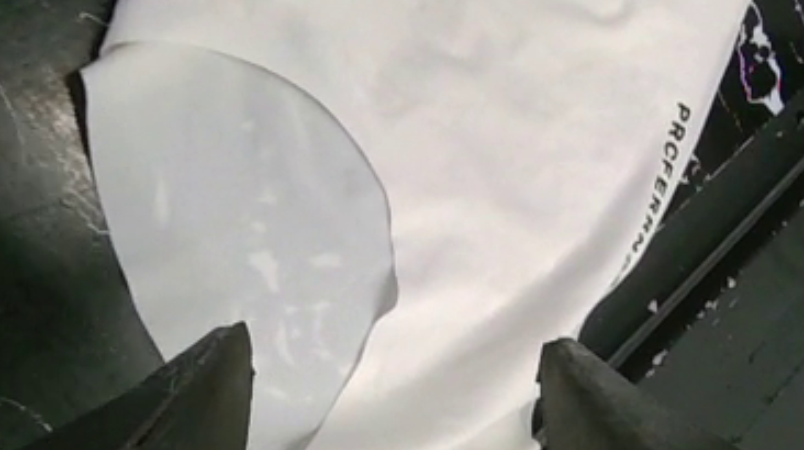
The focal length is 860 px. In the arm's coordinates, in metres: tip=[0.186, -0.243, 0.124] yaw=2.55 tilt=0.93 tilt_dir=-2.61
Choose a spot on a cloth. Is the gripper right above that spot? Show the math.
Cloth: pixel (460, 3)
Going straight down, the gripper lands at: (203, 285)
Error right in the image ≈ 0.084 m
Error up in the image ≈ 0.090 m
Image right, in the arm's axes = (cos(yaw), sin(yaw)) = (cos(2.55), sin(2.55)) = (-0.830, 0.558)
Image up, in the arm's axes = (-sin(yaw), cos(yaw)) = (-0.558, -0.830)
Move = error right · image right + error up · image up = 0.084 · (-0.830, 0.558) + 0.090 · (-0.558, -0.830) = (-0.120, -0.028) m
New position = tip + move = (0.186, -0.243) + (-0.120, -0.028) = (0.066, -0.271) m
Length of the move = √((-0.120)² + (-0.028)²) = 0.123 m
Lined up (within 0.02 m)? 0.123 ≥ 0.02, so no
